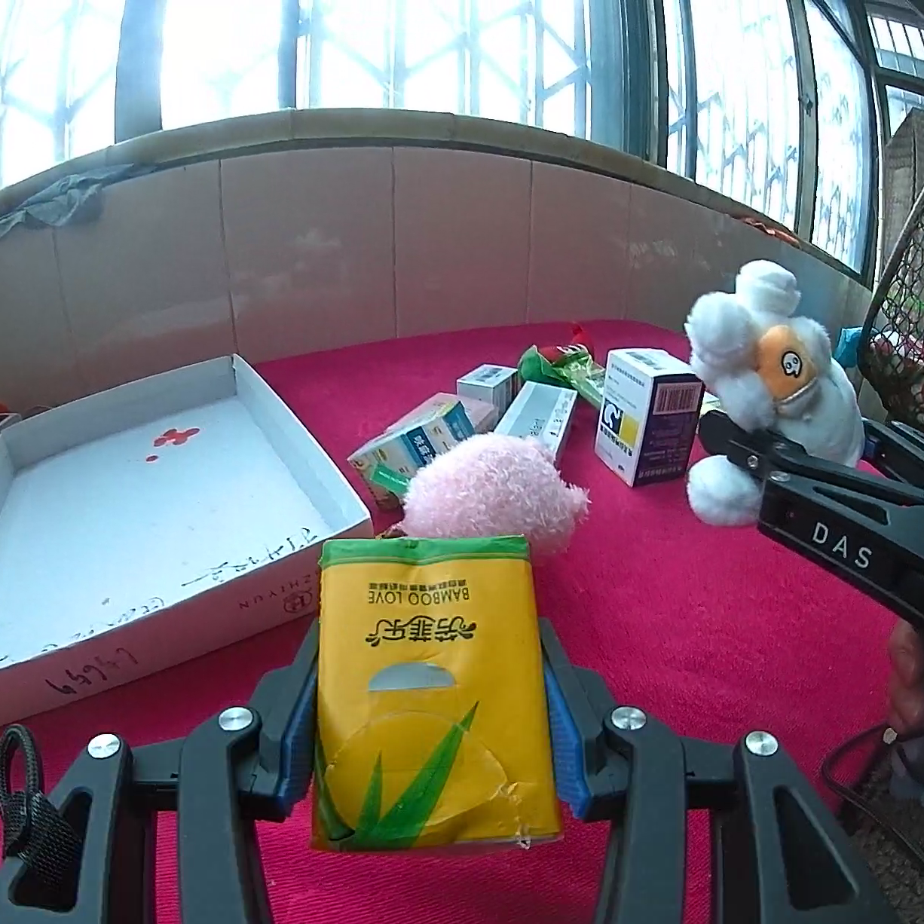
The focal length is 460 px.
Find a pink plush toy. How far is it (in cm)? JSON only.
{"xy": [496, 484], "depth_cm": 17.9}
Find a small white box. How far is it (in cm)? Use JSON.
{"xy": [542, 409], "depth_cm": 32.0}
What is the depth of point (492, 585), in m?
0.106
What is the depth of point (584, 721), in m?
0.076
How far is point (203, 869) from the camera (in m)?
0.042
